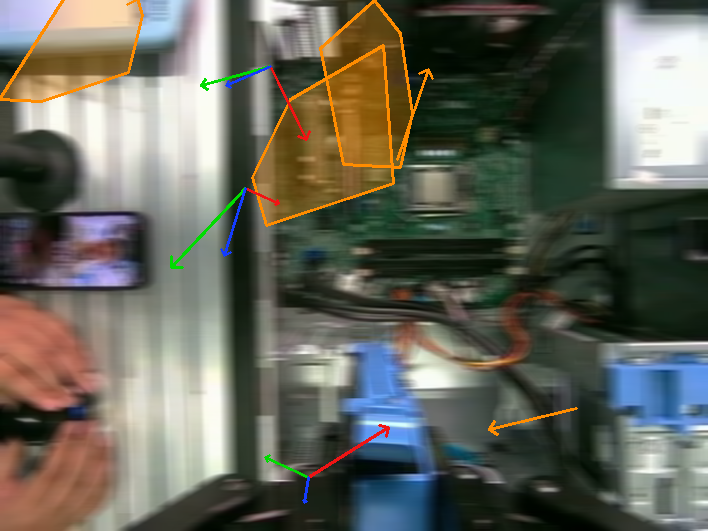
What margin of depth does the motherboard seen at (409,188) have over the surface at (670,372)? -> 14.3 centimetres
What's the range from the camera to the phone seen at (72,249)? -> 43.8 centimetres
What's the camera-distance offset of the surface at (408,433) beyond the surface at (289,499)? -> 2.9 centimetres
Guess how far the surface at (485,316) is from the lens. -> 43.4 centimetres
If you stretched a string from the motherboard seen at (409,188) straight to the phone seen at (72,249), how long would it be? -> 34.5 centimetres
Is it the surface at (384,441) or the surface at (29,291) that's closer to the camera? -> the surface at (384,441)
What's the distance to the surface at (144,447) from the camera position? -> 45.6 centimetres
